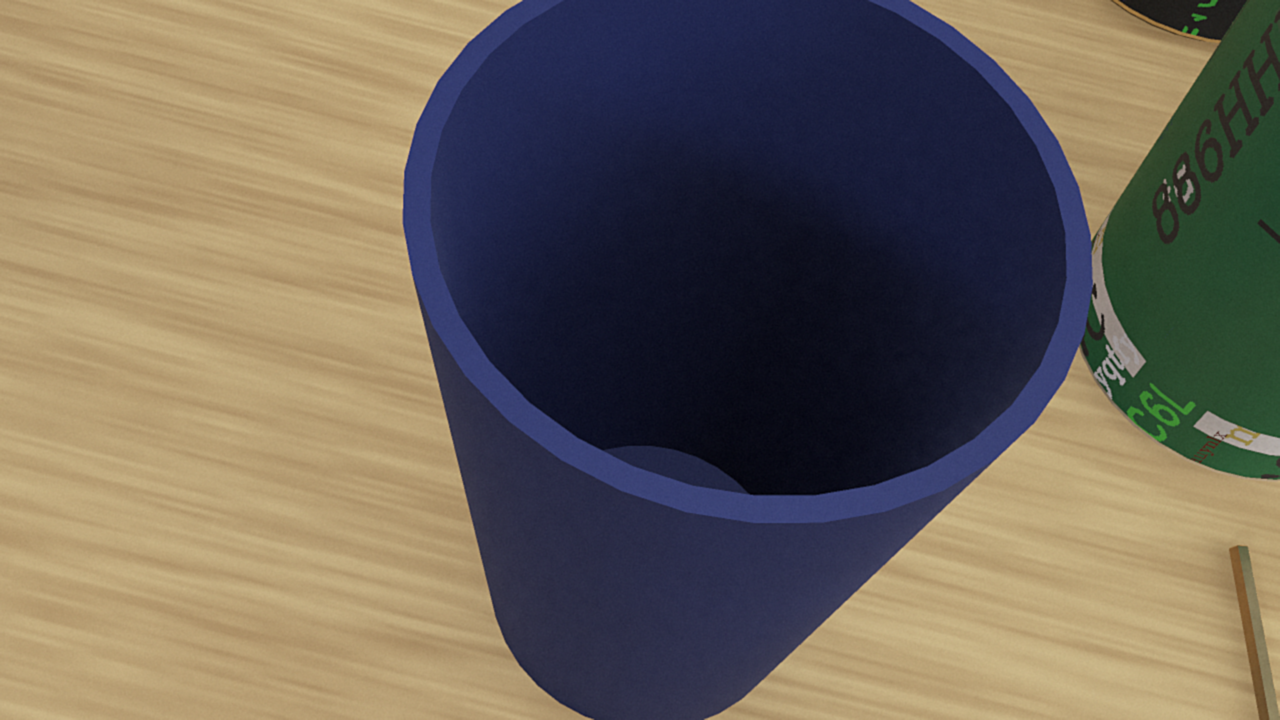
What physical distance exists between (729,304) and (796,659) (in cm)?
6.7

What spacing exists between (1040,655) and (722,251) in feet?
0.32

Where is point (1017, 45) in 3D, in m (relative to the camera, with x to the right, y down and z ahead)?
(0.086, -0.072, 0.339)

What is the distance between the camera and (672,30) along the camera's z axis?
0.19 metres

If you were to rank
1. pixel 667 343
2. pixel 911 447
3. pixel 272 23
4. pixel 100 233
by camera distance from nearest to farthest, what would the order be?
pixel 911 447 < pixel 667 343 < pixel 100 233 < pixel 272 23

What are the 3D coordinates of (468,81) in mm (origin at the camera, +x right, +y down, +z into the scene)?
(-20, -32, 171)

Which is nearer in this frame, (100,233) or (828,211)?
(828,211)

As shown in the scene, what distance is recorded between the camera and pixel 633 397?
260 mm

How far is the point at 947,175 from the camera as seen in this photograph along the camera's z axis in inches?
7.56

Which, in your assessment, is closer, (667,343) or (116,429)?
(667,343)

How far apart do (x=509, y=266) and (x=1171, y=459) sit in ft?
0.49

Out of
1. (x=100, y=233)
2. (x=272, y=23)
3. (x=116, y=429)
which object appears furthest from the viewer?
(x=272, y=23)

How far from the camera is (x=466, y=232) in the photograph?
0.19 metres

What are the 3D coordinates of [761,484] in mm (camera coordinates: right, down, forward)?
(22, 22, 265)

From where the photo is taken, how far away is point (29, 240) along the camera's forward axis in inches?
11.23

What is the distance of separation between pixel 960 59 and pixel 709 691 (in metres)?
0.10

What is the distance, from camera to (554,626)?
0.21 metres

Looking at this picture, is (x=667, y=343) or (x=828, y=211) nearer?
(x=828, y=211)

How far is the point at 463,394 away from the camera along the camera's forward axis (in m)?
0.16

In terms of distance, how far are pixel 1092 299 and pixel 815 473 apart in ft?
0.25

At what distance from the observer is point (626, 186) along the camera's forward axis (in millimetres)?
214

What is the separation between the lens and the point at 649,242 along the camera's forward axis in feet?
0.74

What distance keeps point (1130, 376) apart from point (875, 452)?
81 mm
